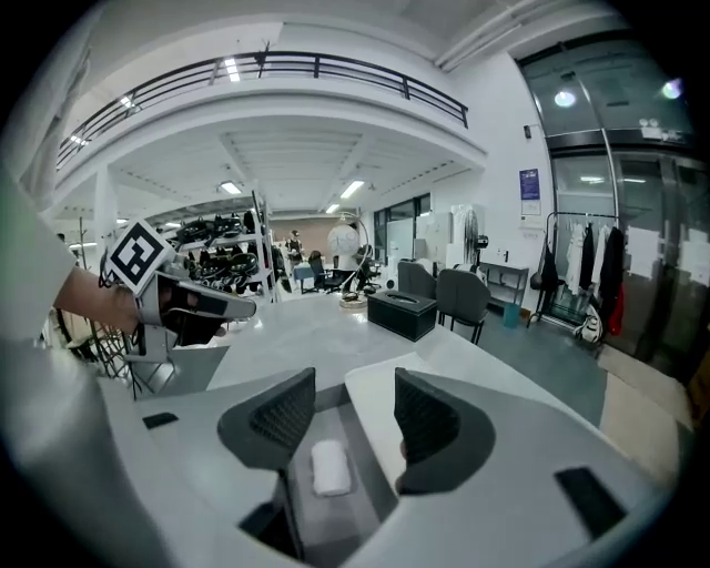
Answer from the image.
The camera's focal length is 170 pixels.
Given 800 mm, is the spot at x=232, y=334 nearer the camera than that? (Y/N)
N
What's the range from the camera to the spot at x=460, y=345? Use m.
~0.409 m
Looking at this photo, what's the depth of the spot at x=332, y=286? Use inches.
~133.8 in
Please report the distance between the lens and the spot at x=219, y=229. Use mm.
~1320 mm
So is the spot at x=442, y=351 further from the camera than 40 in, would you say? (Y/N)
N
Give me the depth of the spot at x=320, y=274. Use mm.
~3339 mm
